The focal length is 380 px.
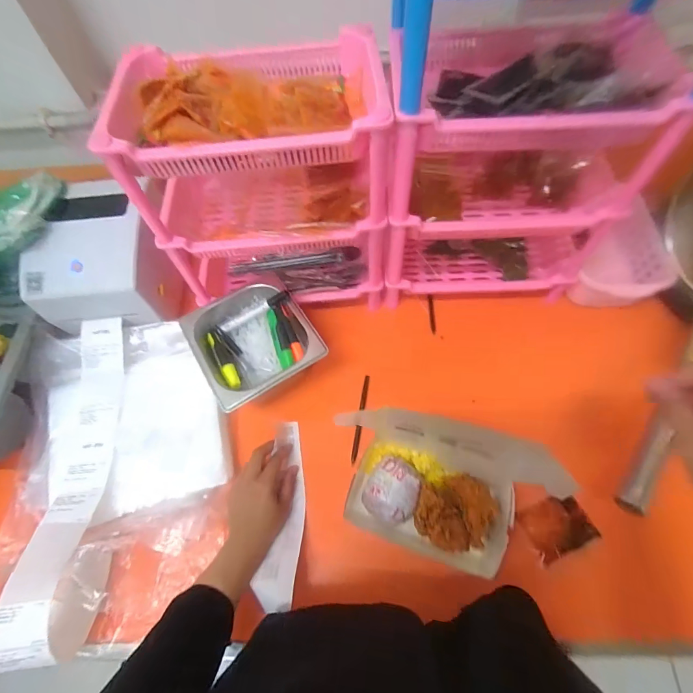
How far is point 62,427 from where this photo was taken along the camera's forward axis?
55.9 centimetres

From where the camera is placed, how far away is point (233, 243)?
483 millimetres

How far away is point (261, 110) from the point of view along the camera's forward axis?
445mm

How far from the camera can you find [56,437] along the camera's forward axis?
1.822ft

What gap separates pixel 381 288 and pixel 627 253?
43.3 cm

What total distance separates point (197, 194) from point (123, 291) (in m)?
0.23

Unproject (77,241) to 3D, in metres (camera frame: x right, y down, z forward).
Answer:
(-0.412, -0.161, 0.585)

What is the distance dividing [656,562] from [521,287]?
1.338ft

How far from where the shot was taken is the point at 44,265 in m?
0.56

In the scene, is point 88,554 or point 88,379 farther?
point 88,379

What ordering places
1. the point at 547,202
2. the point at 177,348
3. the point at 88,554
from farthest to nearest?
the point at 177,348 → the point at 547,202 → the point at 88,554

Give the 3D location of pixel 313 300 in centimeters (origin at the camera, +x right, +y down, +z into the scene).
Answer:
(-5.4, -7.4, 61.7)

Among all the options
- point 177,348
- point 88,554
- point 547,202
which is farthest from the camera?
point 177,348

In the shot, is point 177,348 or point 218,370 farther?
point 177,348

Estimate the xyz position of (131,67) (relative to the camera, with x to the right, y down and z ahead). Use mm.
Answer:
(-247, -320, 439)

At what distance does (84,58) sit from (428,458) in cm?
76.3

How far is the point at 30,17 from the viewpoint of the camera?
1.585 feet

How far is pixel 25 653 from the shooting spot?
1.285 feet

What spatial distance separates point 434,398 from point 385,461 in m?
0.15

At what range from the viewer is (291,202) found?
1.909 feet

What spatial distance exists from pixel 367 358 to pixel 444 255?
0.25 m

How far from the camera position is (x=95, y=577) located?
1.525ft
